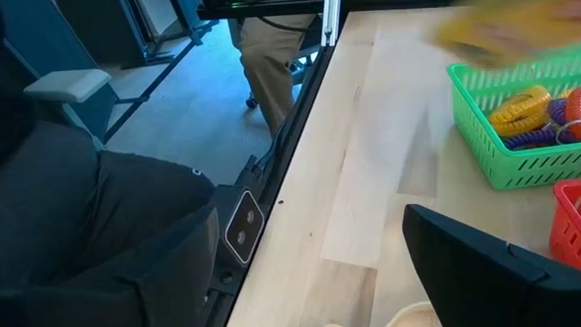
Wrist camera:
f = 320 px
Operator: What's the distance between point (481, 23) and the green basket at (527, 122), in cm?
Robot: ~17.1 centimeters
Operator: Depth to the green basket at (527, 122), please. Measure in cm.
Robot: About 25.5 centimeters.
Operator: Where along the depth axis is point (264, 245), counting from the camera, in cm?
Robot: The depth is 25.8 centimeters.
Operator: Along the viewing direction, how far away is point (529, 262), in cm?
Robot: The depth is 6.7 centimeters.
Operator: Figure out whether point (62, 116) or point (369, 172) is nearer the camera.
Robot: Point (369, 172), by the look of it.
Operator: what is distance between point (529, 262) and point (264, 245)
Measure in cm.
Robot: 20.9 centimeters
